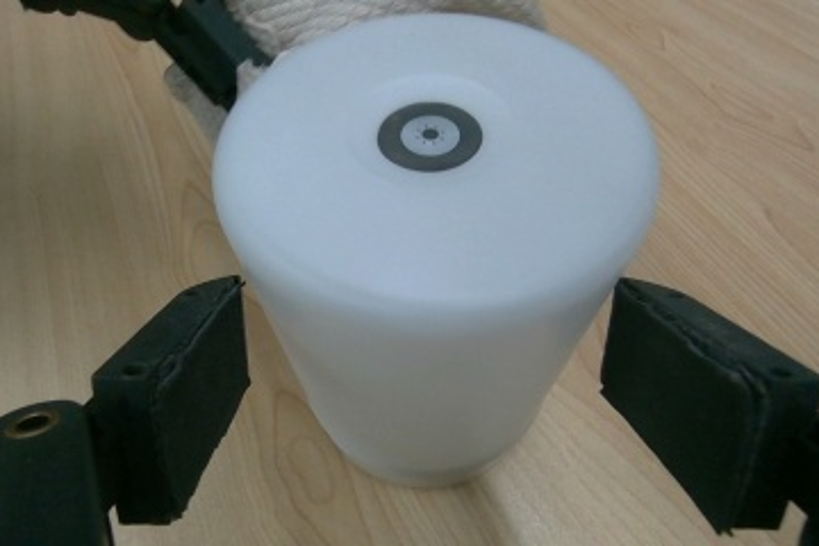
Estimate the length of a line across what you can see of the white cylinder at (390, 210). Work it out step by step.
Actual span ≈ 6.8 cm
Endpoints: (233, 114), (582, 327)
Span in pixels = √((582 - 233)² + (327 - 114)²) = 409 px
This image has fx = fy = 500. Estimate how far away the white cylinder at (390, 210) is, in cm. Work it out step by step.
Depth = focal length · actual span / span in pixels = 500 · 6.8 / 409 = 8.3 cm
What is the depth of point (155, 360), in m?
0.066
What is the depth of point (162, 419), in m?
0.064
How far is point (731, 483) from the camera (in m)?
0.067
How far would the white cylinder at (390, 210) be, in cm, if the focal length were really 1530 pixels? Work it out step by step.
Depth = focal length · actual span / span in pixels = 1530 · 6.8 / 409 = 25.4 cm
